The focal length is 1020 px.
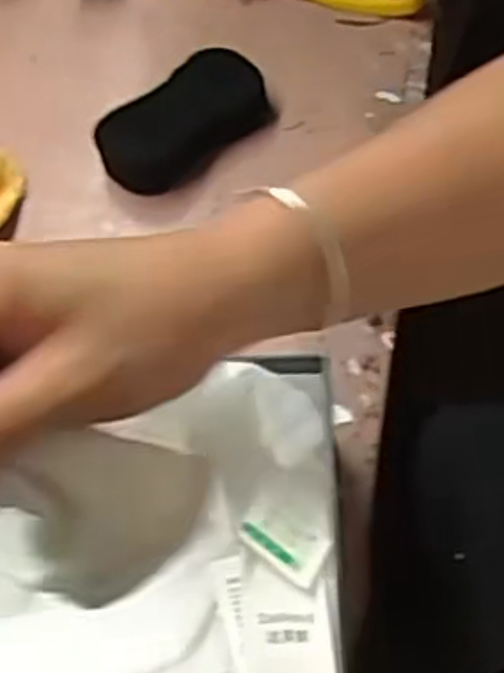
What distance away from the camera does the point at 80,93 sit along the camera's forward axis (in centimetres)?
73.6

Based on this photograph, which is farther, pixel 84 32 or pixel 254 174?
pixel 84 32

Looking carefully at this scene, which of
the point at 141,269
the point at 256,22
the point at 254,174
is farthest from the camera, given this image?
the point at 256,22

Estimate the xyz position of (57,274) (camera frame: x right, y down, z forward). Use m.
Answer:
(-0.057, -0.019, 0.301)

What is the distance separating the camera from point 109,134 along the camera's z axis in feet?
2.194

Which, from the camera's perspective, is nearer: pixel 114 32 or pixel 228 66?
pixel 228 66

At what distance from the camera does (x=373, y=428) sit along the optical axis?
0.584 metres

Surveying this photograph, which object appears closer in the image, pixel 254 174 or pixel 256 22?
pixel 254 174

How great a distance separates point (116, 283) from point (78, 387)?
0.033 meters

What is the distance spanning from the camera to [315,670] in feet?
1.646

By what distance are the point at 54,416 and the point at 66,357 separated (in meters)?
0.017

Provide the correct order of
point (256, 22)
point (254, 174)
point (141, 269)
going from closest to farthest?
point (141, 269) < point (254, 174) < point (256, 22)

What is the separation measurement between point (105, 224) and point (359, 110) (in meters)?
0.197

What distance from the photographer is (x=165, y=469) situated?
35.5 cm

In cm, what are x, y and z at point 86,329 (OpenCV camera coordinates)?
(-4.8, -0.3, 29.7)

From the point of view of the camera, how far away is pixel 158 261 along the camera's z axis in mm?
316

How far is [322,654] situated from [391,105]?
0.377 metres

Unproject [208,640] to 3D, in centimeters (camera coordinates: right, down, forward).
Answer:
(-2.1, 14.2, 51.0)

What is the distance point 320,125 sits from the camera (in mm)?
697

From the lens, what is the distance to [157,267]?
314 millimetres

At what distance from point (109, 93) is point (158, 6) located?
0.325 feet

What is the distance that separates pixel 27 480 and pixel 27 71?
0.498 m

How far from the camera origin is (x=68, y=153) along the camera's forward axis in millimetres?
704
